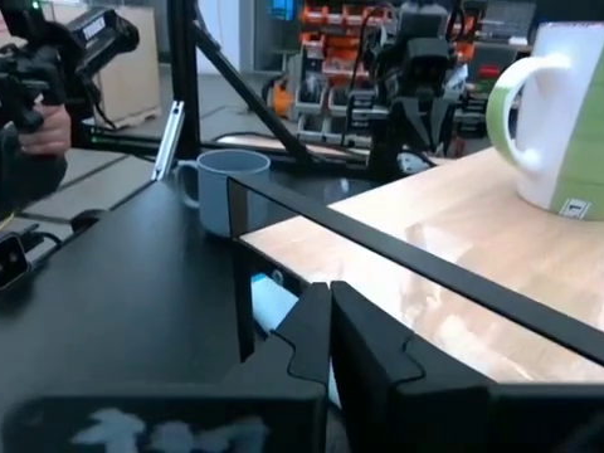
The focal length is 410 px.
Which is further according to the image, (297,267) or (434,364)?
(297,267)

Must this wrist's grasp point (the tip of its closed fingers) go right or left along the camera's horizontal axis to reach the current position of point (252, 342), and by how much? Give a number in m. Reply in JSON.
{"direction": "left", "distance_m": 0.037}

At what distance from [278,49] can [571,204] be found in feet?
16.543

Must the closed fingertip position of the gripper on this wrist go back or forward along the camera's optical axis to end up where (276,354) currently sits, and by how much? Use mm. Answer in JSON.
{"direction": "back", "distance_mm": 43}

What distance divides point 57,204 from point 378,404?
2.750 m

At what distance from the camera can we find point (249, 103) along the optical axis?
69.9 centimetres

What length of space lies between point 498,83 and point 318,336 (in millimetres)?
208

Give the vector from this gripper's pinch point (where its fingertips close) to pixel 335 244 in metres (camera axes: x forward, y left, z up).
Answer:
(0.096, -0.010, 0.010)

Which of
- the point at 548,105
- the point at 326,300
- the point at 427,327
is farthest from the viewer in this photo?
the point at 548,105

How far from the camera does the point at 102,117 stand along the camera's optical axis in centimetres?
80.6

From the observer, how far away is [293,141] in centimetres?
72.1

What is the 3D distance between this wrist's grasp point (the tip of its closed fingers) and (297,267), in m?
0.076

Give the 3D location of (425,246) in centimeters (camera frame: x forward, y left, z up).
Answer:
(21.0, -6.3, -1.0)

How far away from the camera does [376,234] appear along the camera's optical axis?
0.141 metres

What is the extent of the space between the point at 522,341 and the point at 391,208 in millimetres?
120

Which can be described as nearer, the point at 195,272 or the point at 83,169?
the point at 195,272

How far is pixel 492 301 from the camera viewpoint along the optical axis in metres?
0.111

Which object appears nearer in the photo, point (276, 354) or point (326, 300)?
point (276, 354)

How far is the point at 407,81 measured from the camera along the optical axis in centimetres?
51.6

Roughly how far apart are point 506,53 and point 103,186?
106.49 inches

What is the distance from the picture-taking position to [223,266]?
0.443 meters

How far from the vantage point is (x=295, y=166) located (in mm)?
728

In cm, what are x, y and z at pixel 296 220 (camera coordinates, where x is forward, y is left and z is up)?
(22.6, 0.3, 0.3)

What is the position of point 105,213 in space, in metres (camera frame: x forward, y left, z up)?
(0.528, 0.261, 0.018)

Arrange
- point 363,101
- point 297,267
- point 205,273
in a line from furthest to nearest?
point 363,101, point 205,273, point 297,267

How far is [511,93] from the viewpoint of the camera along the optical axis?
0.721 feet

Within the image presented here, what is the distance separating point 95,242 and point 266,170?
217 millimetres
